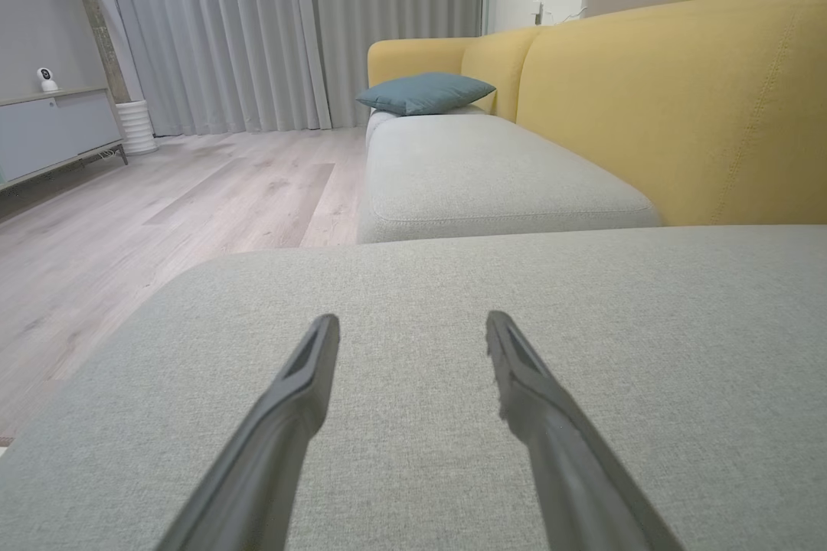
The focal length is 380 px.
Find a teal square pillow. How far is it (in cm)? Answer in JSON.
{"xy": [429, 92], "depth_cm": 160.5}
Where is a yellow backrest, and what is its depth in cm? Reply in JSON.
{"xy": [725, 98], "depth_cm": 57.4}
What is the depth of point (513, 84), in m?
1.55
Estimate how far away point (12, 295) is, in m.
1.11
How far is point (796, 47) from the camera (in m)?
0.49
